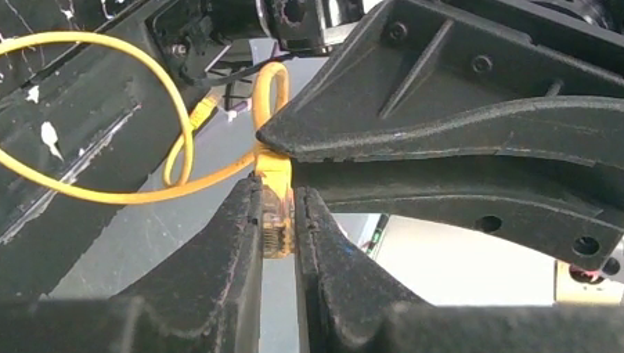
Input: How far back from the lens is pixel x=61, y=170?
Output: 40.3 cm
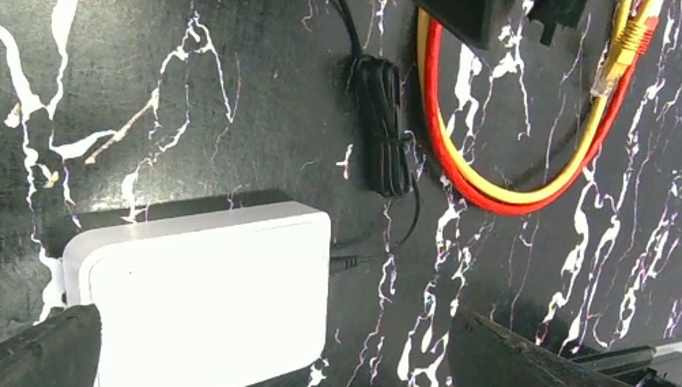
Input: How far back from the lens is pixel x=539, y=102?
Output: 35.5 cm
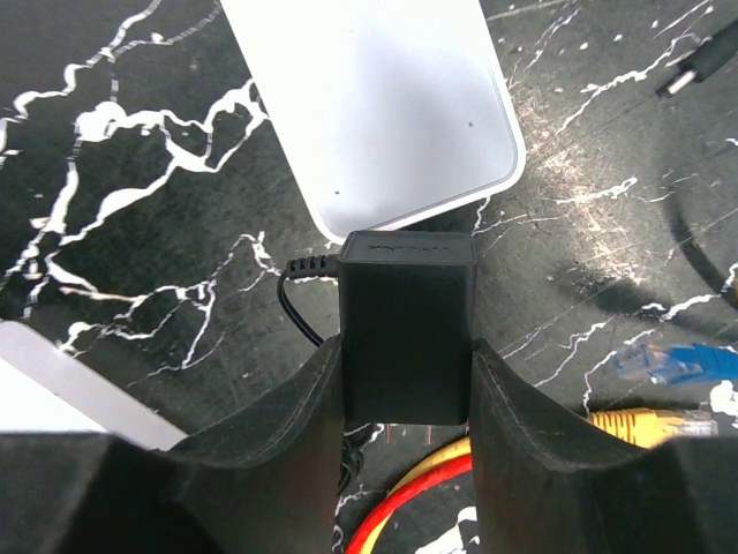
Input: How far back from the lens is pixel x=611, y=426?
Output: 17.5 cm
